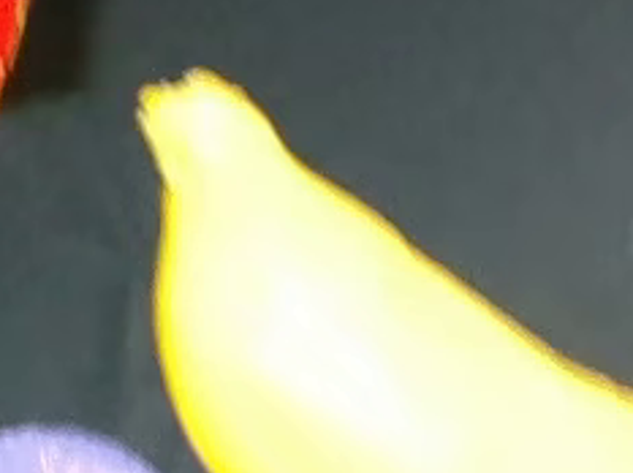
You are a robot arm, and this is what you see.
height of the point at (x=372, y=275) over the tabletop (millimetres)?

256 millimeters.

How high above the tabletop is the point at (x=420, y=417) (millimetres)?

256 millimeters.

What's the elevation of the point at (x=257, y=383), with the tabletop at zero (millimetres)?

251 millimeters.

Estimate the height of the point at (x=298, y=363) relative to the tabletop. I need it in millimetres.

254 millimeters.

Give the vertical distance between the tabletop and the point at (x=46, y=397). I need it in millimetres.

0 millimeters.

